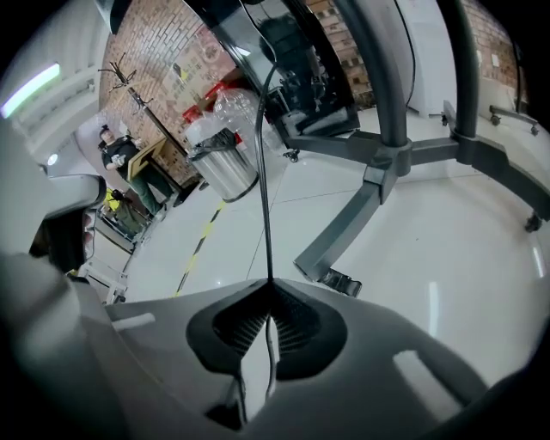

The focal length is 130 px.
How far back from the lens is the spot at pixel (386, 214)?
22.4 cm
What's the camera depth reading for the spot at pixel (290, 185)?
45.7 cm
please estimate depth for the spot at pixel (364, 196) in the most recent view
15.8 cm
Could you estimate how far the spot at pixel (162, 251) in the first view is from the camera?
75.1 cm
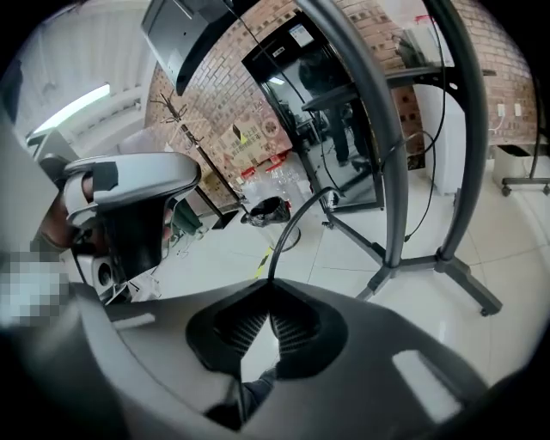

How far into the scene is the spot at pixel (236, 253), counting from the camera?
105.8 cm
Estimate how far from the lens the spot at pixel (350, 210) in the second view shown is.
71.2 cm
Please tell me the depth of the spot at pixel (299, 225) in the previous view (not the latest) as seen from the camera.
32.9 cm
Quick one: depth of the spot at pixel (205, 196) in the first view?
91.5 cm
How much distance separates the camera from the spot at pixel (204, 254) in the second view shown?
136.5 cm
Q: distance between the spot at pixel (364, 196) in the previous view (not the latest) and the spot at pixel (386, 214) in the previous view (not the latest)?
13.3 cm
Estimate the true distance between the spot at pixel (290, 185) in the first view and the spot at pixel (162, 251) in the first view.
98.0 cm
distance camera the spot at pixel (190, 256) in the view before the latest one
50.0 cm
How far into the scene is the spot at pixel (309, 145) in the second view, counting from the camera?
58.2 cm
